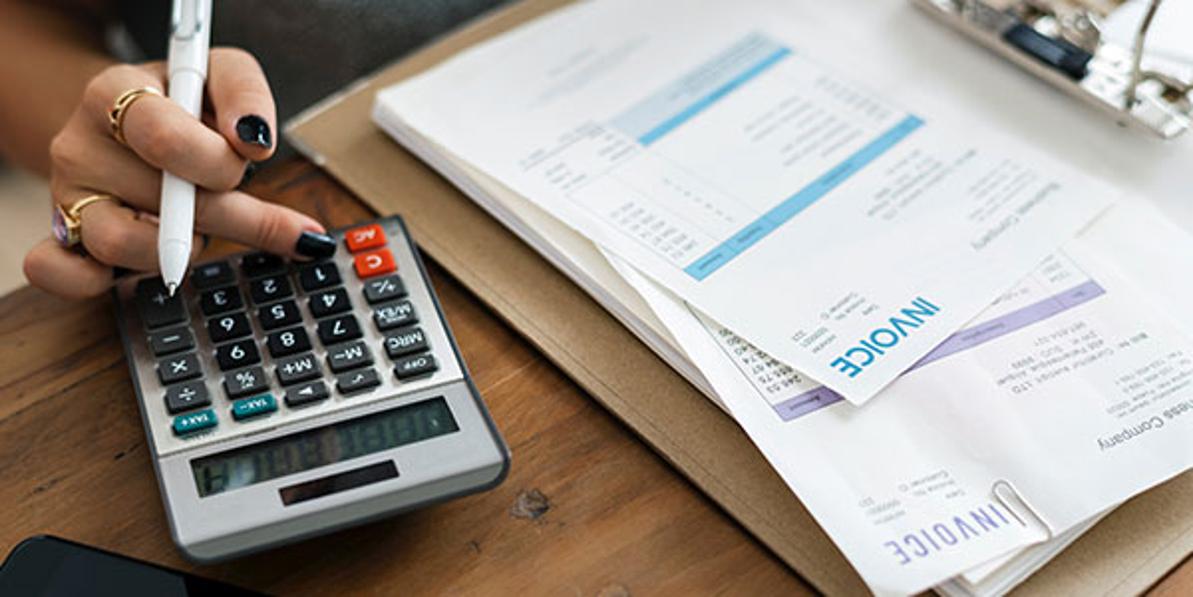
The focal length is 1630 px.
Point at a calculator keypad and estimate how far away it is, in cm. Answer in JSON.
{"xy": [283, 333], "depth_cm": 54.8}
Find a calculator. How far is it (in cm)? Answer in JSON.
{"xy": [305, 393], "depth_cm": 53.0}
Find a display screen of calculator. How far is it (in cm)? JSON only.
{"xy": [323, 446], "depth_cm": 51.8}
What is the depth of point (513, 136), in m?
0.63
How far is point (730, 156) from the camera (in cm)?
61.7
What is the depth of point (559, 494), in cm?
52.9
